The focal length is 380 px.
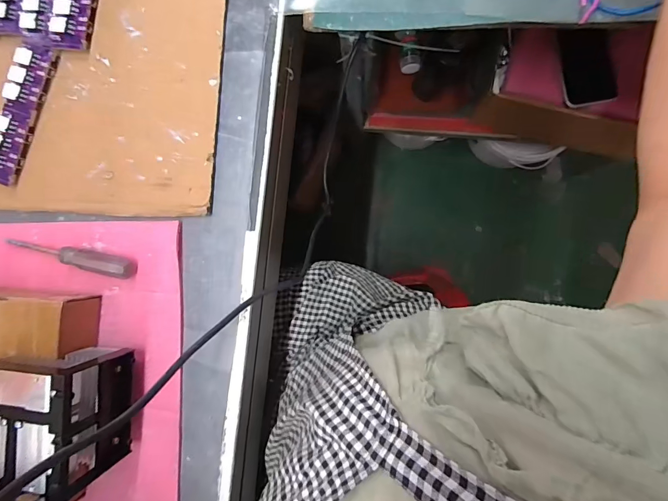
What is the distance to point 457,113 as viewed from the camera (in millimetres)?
814

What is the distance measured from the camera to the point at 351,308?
20.35 inches

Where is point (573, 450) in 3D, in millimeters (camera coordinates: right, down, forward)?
(97, 81, 164)

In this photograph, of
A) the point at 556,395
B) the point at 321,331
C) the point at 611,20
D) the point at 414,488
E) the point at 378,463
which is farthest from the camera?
the point at 321,331

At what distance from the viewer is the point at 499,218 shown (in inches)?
43.82

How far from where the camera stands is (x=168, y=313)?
0.385 meters

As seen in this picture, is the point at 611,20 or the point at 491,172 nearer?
the point at 611,20

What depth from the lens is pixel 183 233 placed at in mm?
383

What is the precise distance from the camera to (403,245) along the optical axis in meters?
1.148

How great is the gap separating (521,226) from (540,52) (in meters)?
0.553

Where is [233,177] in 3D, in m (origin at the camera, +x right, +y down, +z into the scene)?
(-0.105, -0.076, 0.380)

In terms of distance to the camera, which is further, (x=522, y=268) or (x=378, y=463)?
(x=522, y=268)

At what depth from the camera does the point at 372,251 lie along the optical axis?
1131 millimetres

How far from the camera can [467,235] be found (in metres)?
1.137

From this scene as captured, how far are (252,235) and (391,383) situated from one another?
201 millimetres

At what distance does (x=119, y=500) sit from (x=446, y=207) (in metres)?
1.023

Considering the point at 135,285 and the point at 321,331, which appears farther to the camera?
the point at 321,331

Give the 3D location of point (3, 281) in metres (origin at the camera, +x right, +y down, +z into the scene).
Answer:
(-0.394, 0.037, 0.420)

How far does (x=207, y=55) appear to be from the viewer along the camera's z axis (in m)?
0.381

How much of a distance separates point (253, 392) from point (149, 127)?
0.315 meters

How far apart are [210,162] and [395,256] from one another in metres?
0.830

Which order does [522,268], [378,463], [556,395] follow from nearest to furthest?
[556,395] → [378,463] → [522,268]

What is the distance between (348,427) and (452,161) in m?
1.022
